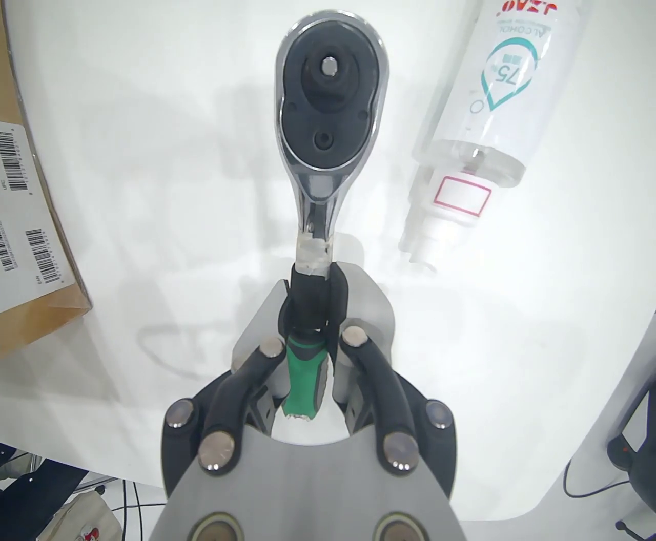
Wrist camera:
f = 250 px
The point at (244, 201) is at a depth of 14 cm.
The nearer to the camera, of the point at (129, 325) and the point at (103, 109), is the point at (103, 109).
Along the camera's viewing axis, the point at (277, 189) is 14 cm out.
The z-distance from the camera to the point at (459, 364) is 17 cm.
The point at (244, 201) and the point at (103, 109) sit about 9 cm from each other.
Measured in 3D, the distance from the point at (97, 153) to the point at (129, 325) is 12 cm.
In this image, the depth of the point at (395, 192) is roughly 13 cm.
From the lens, the point at (97, 153) is about 14 cm away.
